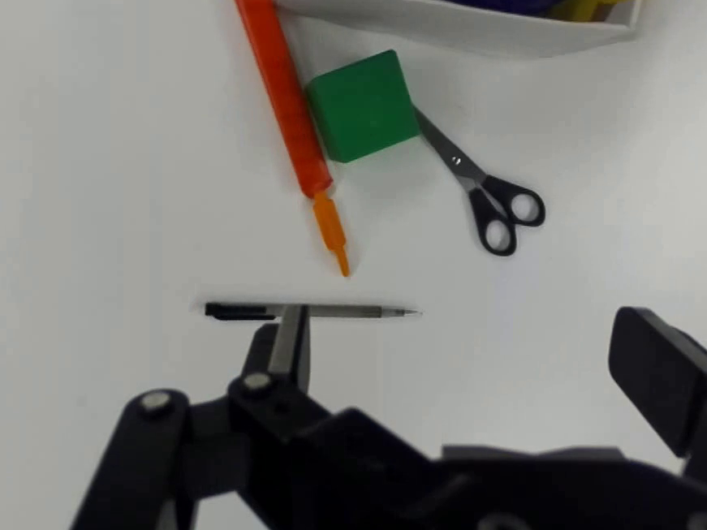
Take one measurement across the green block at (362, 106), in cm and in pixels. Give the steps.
Actual size ≈ 5.0 cm
Edges: (347, 66), (378, 150)
Size in the image = √((378 − 347)² + (150 − 66)²) = 90 px
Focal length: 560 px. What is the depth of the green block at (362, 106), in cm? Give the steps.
Distance from the camera = focal length × actual size ÷ size in the image = 560 × 5.0 ÷ 90 = 31.1 cm
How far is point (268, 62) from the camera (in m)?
0.33
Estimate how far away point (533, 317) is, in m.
0.41
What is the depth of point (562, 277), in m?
0.41
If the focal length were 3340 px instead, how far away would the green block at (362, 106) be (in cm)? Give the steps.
Distance from the camera = focal length × actual size ÷ size in the image = 3340 × 5.0 ÷ 90 = 185.6 cm
